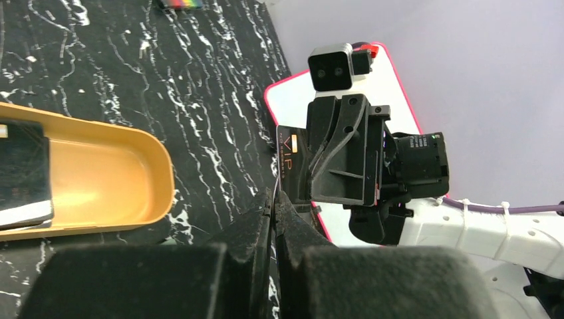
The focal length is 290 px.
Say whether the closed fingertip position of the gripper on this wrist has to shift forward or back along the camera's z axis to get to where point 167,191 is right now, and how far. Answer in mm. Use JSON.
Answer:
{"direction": "forward", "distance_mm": 172}

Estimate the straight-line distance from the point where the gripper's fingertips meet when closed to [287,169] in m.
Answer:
0.040

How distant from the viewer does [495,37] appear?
0.594 meters

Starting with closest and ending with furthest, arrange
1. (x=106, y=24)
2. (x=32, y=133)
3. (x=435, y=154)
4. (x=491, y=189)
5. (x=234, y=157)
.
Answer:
(x=32, y=133)
(x=435, y=154)
(x=106, y=24)
(x=234, y=157)
(x=491, y=189)

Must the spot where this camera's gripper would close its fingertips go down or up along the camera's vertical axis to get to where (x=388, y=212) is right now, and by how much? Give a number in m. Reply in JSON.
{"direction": "down", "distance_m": 0.043}

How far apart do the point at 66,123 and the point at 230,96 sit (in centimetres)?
30.6

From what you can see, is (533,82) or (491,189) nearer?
(533,82)

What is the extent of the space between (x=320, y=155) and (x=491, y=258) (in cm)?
27.5

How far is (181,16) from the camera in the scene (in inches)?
19.36

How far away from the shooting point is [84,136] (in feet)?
0.939

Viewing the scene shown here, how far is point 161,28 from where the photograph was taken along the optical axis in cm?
44.3

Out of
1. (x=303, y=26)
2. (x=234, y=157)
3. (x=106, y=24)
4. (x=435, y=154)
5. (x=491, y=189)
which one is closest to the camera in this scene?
(x=435, y=154)

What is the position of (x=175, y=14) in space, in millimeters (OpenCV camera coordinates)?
(-171, -250, 480)

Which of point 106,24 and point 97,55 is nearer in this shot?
point 97,55

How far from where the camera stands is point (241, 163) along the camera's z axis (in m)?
0.498

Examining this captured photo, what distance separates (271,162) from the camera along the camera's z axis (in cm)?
57.7

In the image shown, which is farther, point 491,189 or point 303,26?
point 303,26

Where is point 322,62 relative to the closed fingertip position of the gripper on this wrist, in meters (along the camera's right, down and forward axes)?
(0.049, -0.118, 0.138)

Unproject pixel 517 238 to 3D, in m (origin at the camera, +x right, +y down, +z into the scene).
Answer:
(0.268, 0.084, 0.315)

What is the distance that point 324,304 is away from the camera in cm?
3.0

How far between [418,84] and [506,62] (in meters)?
0.168

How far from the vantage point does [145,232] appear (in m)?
0.322

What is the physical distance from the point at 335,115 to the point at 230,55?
15.21 inches

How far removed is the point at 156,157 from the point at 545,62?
732mm

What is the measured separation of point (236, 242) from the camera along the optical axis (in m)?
0.079

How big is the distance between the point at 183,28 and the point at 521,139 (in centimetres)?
70.4

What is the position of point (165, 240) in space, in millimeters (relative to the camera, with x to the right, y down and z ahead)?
(-131, 92, 339)
